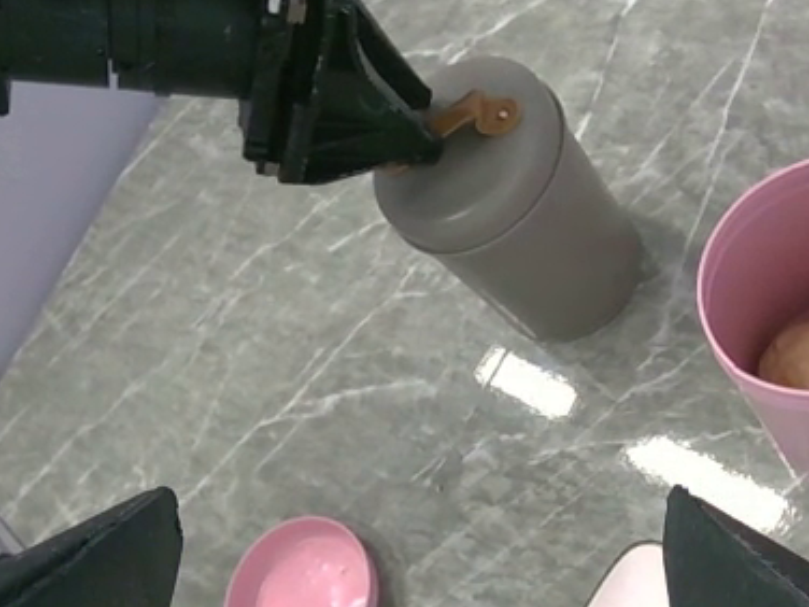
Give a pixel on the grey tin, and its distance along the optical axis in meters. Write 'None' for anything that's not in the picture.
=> column 536, row 216, 0.429 m
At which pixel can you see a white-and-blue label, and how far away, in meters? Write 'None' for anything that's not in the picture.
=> None
